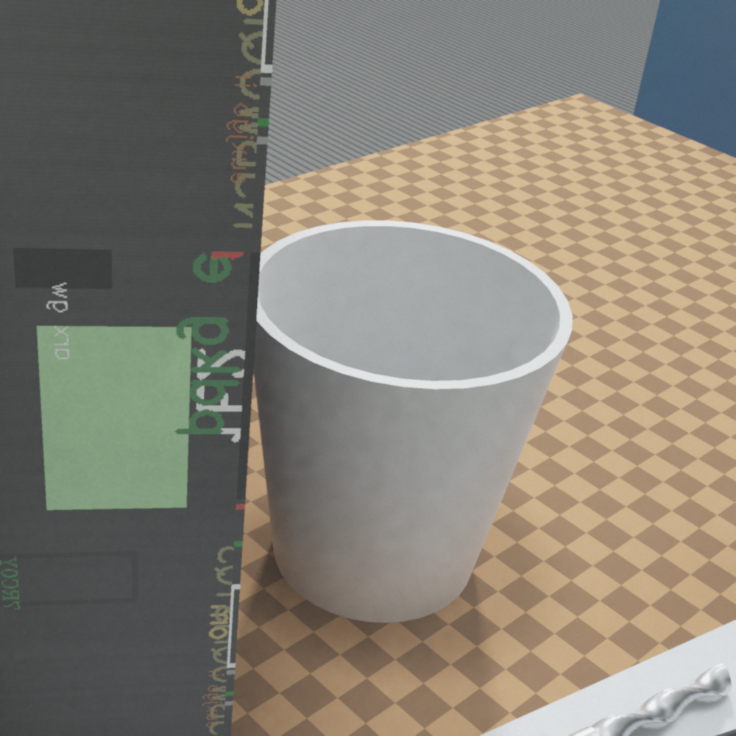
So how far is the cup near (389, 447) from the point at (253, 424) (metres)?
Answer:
0.119 m.
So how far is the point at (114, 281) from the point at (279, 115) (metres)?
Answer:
2.937 m.
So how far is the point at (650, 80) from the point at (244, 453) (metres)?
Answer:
0.605 m.
